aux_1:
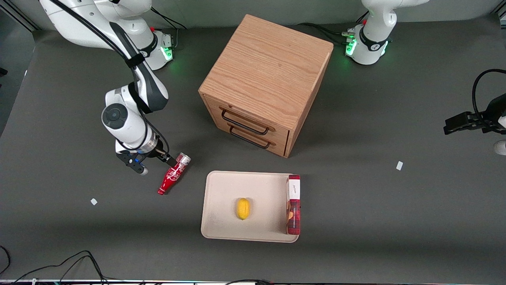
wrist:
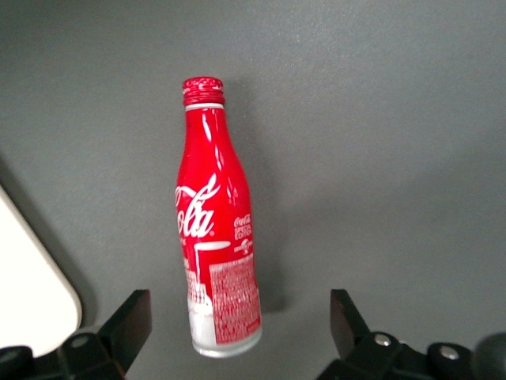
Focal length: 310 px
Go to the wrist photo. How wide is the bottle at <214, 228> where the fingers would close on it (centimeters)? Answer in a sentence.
The physical width of the bottle at <214, 228> comes out to 5.0 centimeters.

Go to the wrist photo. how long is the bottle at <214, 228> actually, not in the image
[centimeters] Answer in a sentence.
The maximum extent of the bottle at <214, 228> is roughly 18.4 centimeters.

